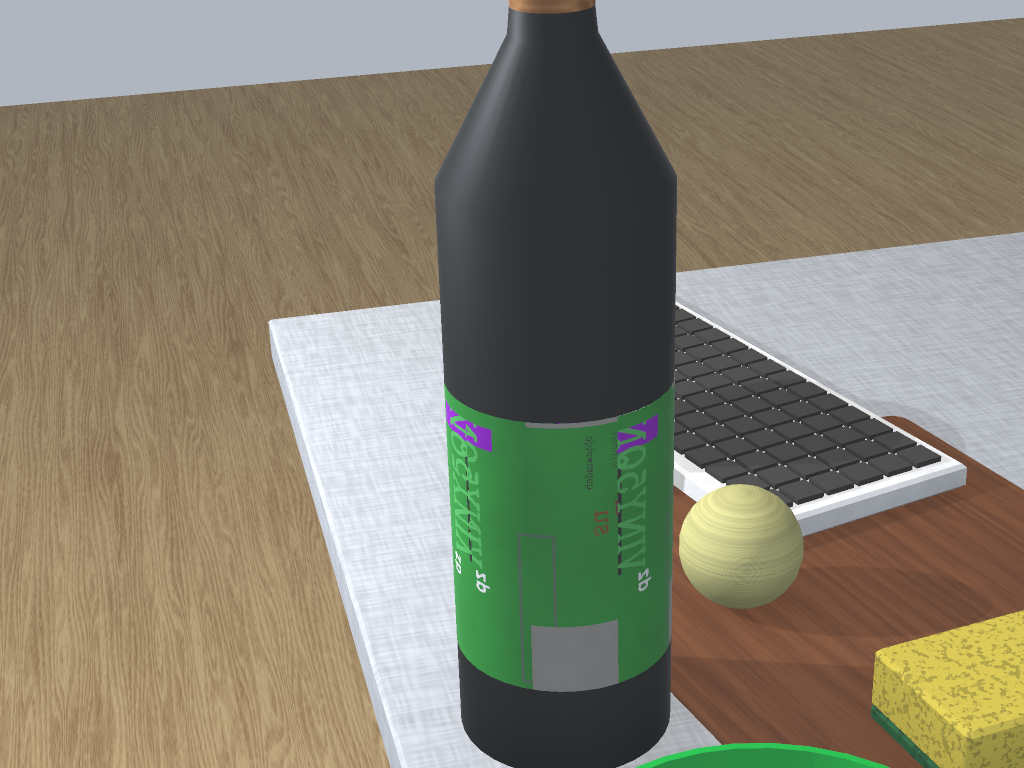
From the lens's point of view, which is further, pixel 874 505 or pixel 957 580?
pixel 874 505

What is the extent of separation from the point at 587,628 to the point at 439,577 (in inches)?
7.09

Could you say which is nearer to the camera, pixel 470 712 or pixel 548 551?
pixel 548 551

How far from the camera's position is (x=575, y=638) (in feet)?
2.052

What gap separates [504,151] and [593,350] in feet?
0.250

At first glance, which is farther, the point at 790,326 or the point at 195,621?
the point at 195,621

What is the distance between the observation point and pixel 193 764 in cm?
197.0

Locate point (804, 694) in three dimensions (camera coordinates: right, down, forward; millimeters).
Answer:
(124, 131, 696)

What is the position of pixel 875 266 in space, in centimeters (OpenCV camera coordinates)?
(25.7, -8.3, 116.1)

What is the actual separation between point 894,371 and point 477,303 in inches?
19.00

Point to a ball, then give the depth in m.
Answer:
(741, 546), 0.726 m

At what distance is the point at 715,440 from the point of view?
0.879m

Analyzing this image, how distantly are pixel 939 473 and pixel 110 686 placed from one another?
151.5 centimetres

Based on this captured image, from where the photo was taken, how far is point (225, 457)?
8.903 feet

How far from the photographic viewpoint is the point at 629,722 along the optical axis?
0.650 metres

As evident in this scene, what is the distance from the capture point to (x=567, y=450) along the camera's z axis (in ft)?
1.943

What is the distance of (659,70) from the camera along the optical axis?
5.032m

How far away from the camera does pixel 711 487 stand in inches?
32.97
